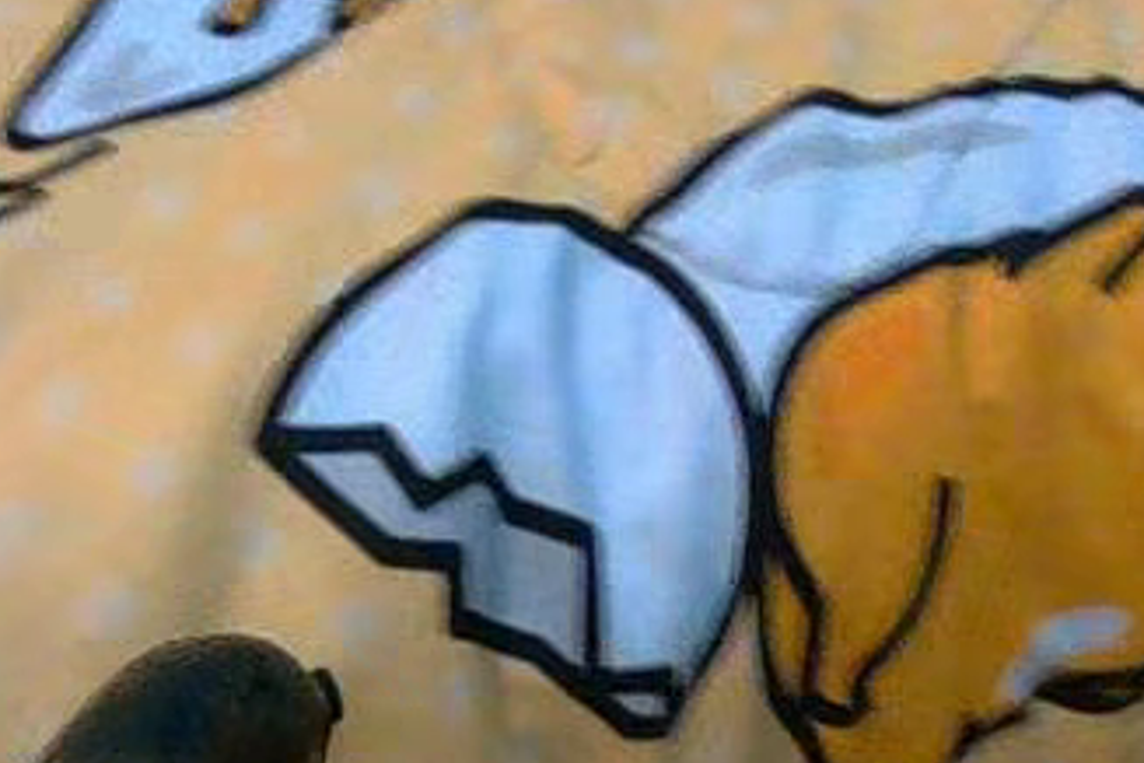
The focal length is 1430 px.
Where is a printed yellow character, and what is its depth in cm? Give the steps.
Pixel: (1023, 442)
Edge pixels: (881, 284), (1126, 701)
Size in pixels = √((1126 − 881)² + (701 − 284)²) = 484 px
True size ≈ 11.5 cm
Depth = focal length × true size / size in pixels = 1430 × 11.5 / 484 = 34.0 cm
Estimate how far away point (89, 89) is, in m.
0.33
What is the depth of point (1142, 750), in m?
0.35
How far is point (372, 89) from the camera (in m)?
0.32
